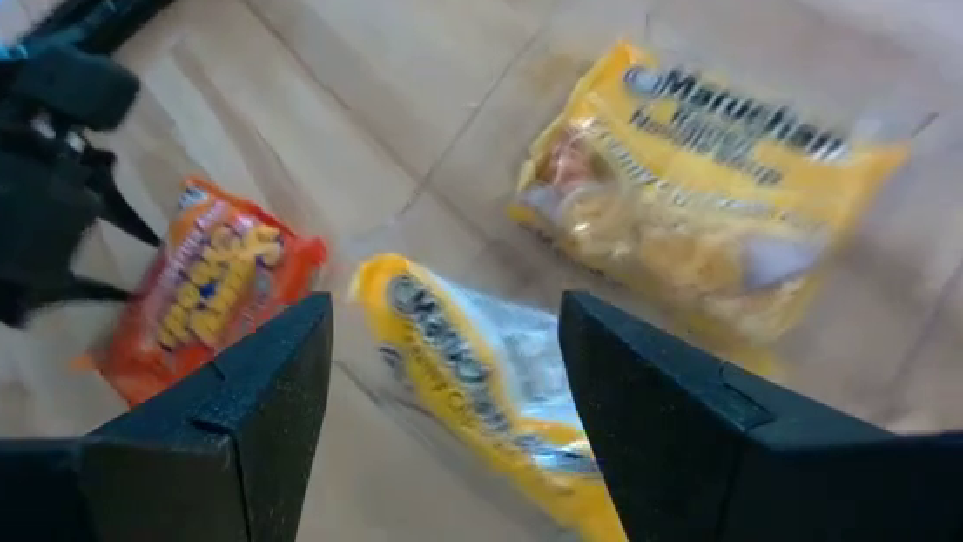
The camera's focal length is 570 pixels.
[request] Which side of the yellow Maruchan packet seen at <693, 187>, right or left as the camera sees it, would you poke so that it slides farther from the red Maruchan packet seen at <232, 271>?
A. left
B. right
[reply] A. left
[request] Which way should a virtual pan shift the view, right or left, so that the red Maruchan packet seen at <232, 271> drifts toward the edge?
A. right
B. left
[reply] A. right
[request] To drag a selection box from the center of the red Maruchan packet seen at <232, 271> to the center of the yellow Maruchan packet seen at <693, 187> in top-origin pixel coordinates, would the y displacement be positive or negative?
A. positive
B. negative
[reply] B. negative
